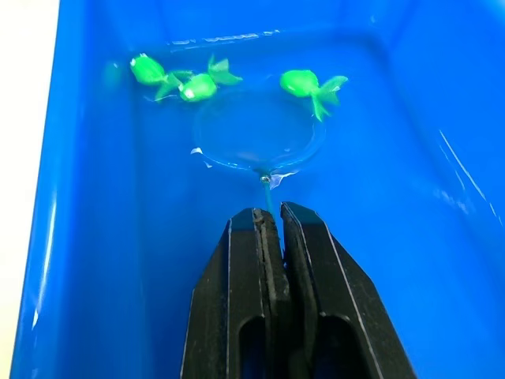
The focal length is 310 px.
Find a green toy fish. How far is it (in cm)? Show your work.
Position in the image: (150, 73)
Endpoints: (144, 53), (175, 88)
Span in pixels = sqrt((175 - 144)^2 + (88 - 53)^2) = 47 px
Actual span: about 2.8 cm
Distance = focal length * actual span / span in pixels = 310 * 2.8 / 47 = 18.5 cm
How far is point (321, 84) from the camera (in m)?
0.20
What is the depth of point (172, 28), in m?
0.19
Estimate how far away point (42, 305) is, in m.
0.07
